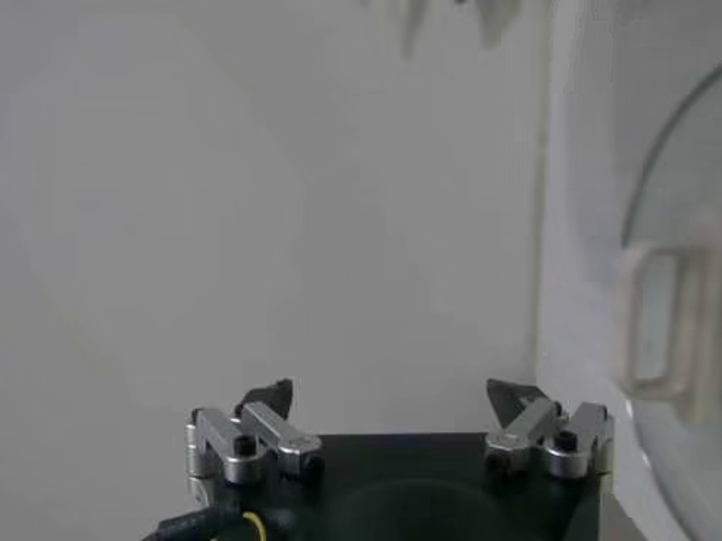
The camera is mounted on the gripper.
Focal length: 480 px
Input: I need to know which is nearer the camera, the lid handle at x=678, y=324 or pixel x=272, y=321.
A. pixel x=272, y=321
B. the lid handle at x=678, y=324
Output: B. the lid handle at x=678, y=324
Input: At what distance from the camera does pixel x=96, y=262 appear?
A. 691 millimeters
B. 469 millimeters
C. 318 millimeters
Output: A. 691 millimeters
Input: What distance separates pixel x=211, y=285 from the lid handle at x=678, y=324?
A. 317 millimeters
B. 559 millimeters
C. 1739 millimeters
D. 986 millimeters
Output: B. 559 millimeters
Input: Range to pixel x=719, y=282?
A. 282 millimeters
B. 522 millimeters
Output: A. 282 millimeters
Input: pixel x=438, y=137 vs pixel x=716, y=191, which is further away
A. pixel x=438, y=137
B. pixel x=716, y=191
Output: A. pixel x=438, y=137
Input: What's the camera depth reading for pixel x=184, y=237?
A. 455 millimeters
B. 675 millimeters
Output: B. 675 millimeters
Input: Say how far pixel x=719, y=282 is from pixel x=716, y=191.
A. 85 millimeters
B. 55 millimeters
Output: B. 55 millimeters
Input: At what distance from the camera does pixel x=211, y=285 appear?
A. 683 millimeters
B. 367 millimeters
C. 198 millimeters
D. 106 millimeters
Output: A. 683 millimeters
